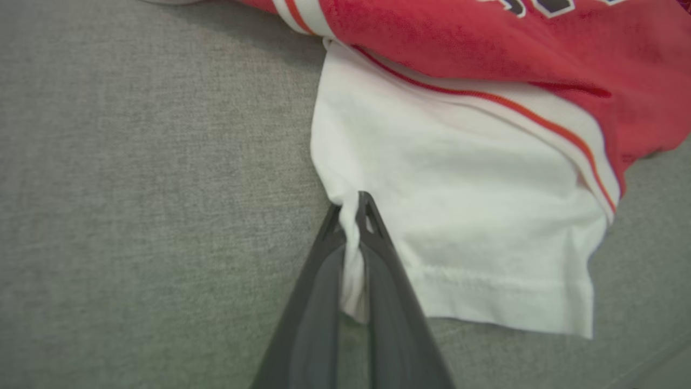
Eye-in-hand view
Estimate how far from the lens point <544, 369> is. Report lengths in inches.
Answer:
3.7 inches
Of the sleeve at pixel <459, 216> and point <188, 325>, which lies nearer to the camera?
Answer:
Point <188, 325>
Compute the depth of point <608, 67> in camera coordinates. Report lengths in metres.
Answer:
0.145 metres
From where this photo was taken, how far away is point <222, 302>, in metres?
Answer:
0.080 metres
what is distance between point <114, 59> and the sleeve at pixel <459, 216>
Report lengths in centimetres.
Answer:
15.5 centimetres
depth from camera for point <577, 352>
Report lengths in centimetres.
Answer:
9.9 centimetres
